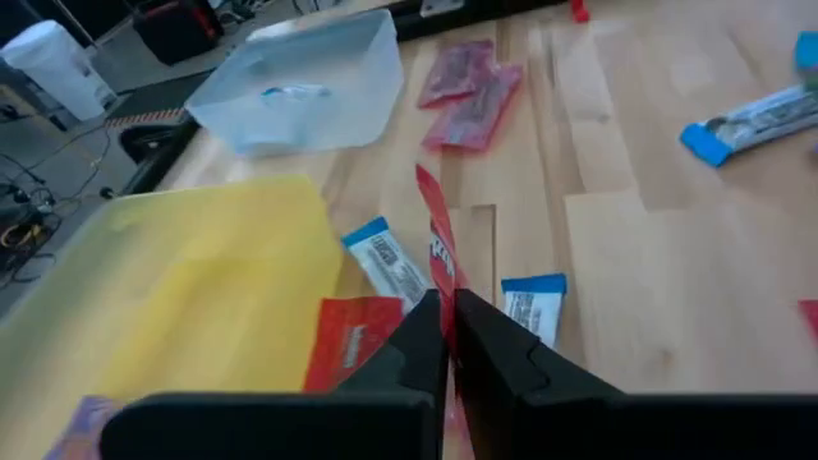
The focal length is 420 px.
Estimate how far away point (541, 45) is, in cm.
39.1
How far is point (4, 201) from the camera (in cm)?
255.5
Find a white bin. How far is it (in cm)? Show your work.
Location: (44, 53)
Edges: (45, 90), (78, 46)
Span in the image = sqrt((78 - 45)**2 + (90 - 46)**2) = 55 px
True span ~ 41.3 cm
Depth = focal length * true span / span in the image = 420 * 41.3 / 55 = 315.4 cm
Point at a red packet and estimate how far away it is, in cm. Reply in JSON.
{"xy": [359, 321], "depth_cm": 23.1}
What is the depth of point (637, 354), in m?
0.19
